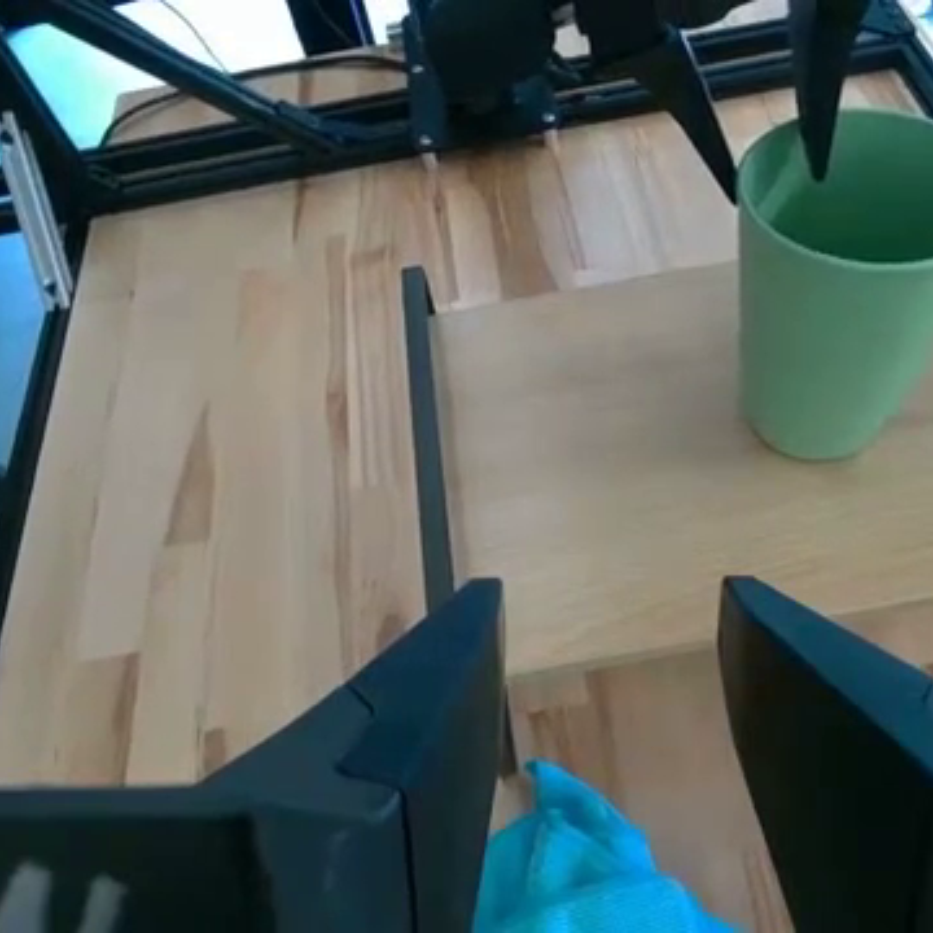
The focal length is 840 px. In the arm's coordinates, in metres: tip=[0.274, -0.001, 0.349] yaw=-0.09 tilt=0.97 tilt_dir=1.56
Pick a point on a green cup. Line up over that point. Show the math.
Green cup: at (921, 185)
Spot straight below the gripper: below the image
Error right in the image ≈ 0.126 m
Error up in the image ≈ 0.233 m
Image right, in the arm's axes = (cos(yaw), sin(yaw)) = (cos(-0.09), sin(-0.09)) = (0.996, -0.090)
Image up, in the arm's axes = (-sin(yaw), cos(yaw)) = (0.090, 0.996)
Move = error right × image right + error up × image up = 0.126 × (0.996, -0.090) + 0.233 × (0.090, 0.996) = (0.146, 0.221) m
Goal = tip + move = (0.274, -0.001) + (0.146, 0.221) = (0.420, 0.220) m
Distance to move = √(0.146² + 0.221²) = 0.265 m
Lined up to begin with (within 0.02 m)? 0.265 ≥ 0.02, so no
